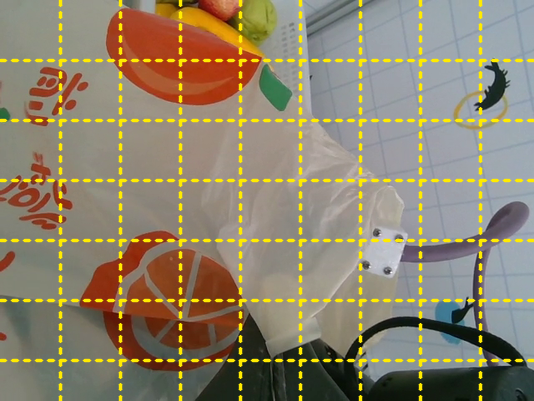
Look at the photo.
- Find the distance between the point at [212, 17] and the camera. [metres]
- Looks like 0.393 m.
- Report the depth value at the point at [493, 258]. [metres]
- 0.556 m.
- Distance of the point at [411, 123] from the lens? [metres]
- It's about 0.644 m away.
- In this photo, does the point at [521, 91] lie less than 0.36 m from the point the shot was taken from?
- no
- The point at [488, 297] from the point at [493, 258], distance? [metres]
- roughly 0.069 m
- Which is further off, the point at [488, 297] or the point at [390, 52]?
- The point at [390, 52], by depth.
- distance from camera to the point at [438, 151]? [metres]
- The camera is 0.617 m from the point at [438, 151].
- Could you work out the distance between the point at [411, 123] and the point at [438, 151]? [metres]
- 0.078 m
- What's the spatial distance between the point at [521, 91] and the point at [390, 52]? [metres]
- Straight line: 0.243 m.
